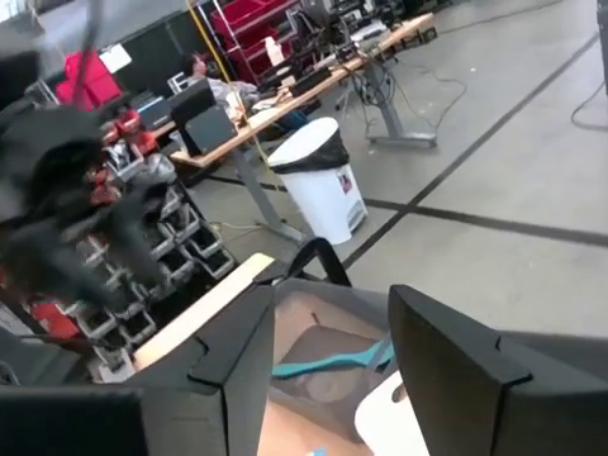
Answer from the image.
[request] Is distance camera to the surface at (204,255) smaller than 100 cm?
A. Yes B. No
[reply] B.
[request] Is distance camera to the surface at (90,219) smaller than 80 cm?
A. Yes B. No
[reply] A.
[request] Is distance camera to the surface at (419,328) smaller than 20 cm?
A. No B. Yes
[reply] B.
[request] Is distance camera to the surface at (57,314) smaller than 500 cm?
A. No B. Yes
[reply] B.
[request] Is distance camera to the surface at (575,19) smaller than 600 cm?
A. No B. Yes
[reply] B.
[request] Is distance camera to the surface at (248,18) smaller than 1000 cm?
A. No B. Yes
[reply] B.
